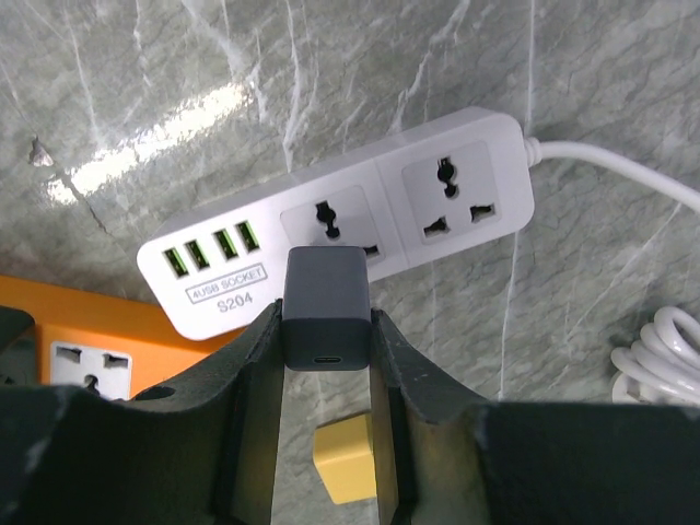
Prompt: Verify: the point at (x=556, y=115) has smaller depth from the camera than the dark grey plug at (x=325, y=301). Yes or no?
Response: no

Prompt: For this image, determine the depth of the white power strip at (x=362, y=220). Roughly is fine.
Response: roughly 7 inches

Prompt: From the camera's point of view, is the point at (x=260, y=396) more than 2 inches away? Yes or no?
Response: yes

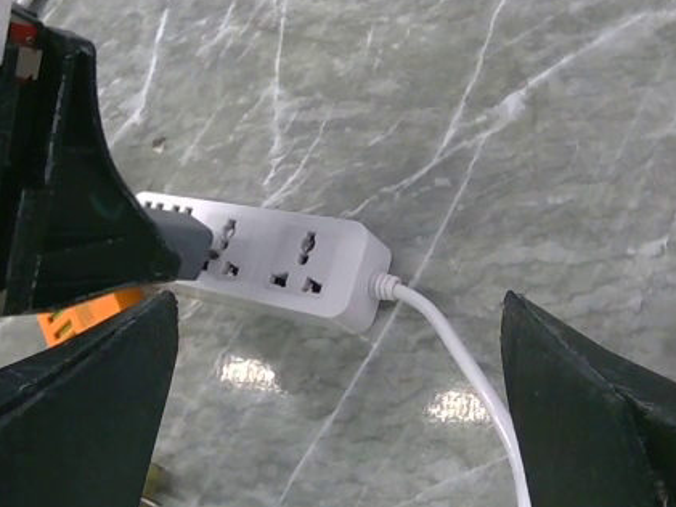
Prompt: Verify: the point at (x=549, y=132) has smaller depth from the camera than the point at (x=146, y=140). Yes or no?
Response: yes

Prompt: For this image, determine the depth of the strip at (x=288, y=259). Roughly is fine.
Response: roughly 12 inches

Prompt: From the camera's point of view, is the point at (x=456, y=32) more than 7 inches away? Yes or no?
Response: yes

